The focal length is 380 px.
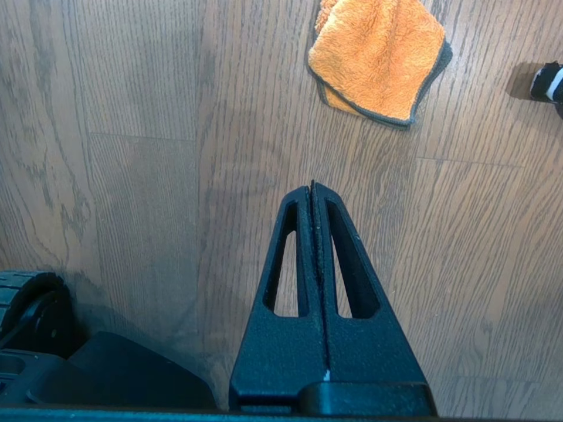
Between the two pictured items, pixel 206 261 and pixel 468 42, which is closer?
pixel 468 42

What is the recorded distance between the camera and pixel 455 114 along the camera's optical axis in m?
0.413

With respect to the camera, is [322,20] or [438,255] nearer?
[322,20]

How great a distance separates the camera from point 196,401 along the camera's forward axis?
19.11 inches

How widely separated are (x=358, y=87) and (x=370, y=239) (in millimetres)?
189

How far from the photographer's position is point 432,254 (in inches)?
18.77

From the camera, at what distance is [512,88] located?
15.80 inches

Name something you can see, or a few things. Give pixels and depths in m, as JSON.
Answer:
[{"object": "cloth", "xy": [378, 58], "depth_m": 0.363}]

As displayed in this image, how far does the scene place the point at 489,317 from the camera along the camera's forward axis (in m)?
0.511

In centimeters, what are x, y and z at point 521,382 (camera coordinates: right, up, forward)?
(35.1, -25.1, 54.8)

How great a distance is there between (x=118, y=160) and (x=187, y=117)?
0.103 metres

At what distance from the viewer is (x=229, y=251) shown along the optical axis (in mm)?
488

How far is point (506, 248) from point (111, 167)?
0.500 metres

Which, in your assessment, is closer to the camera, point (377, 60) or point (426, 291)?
point (377, 60)

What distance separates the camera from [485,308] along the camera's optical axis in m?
0.506

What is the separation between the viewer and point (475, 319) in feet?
1.681

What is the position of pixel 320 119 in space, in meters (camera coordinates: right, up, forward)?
(0.043, 0.102, 0.422)

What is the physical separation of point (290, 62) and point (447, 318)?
0.390 meters
